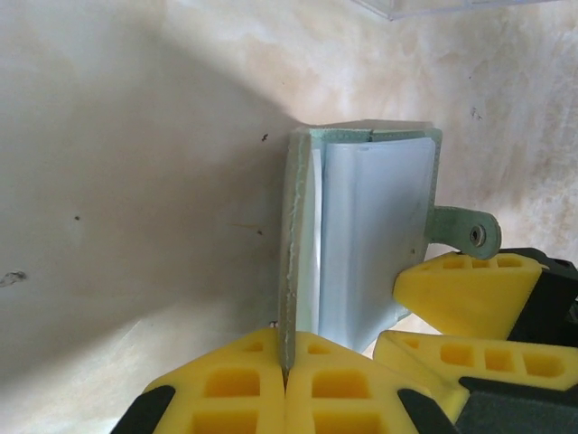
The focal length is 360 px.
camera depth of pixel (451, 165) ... 20 centimeters
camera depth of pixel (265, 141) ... 12 centimeters
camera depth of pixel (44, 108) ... 8 centimeters
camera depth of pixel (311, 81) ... 12 centimeters
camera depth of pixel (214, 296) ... 12 centimeters
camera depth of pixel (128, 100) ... 9 centimeters
